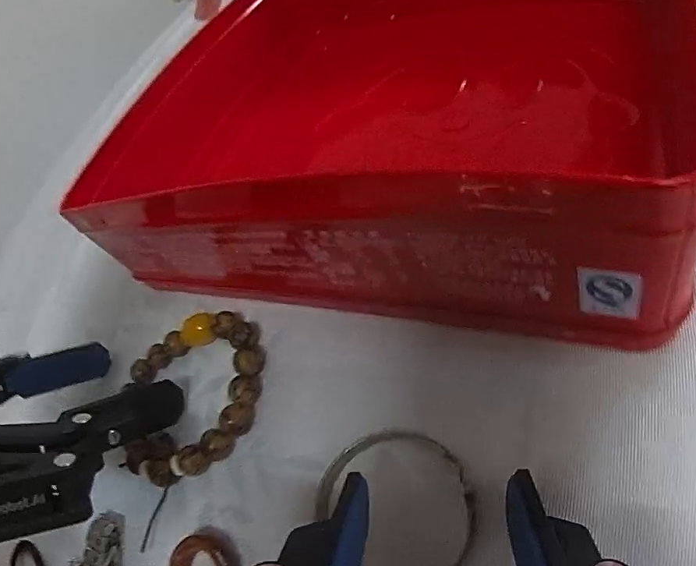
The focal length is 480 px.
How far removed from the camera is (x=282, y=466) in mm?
150

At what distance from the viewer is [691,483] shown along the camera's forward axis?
0.297 feet

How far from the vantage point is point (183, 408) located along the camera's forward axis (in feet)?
0.604

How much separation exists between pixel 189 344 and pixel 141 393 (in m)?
0.034

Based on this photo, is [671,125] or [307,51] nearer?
[671,125]

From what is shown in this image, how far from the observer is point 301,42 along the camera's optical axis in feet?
1.061

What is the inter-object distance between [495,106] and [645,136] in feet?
0.225

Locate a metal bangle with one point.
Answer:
(399, 509)

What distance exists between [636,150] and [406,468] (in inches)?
5.62

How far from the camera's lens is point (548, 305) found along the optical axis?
0.116 metres

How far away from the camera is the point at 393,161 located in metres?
0.205

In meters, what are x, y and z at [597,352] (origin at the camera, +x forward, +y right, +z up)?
(0.122, 0.071, -0.019)

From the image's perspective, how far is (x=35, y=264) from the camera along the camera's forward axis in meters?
0.376

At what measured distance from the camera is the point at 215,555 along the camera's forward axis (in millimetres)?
139

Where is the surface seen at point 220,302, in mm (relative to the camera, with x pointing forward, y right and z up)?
(207, -56, -7)

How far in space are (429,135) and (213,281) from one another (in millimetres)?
111

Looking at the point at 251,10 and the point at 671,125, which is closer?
the point at 671,125

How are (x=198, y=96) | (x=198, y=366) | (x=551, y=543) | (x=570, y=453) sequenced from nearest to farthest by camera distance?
(x=551, y=543) < (x=570, y=453) < (x=198, y=366) < (x=198, y=96)
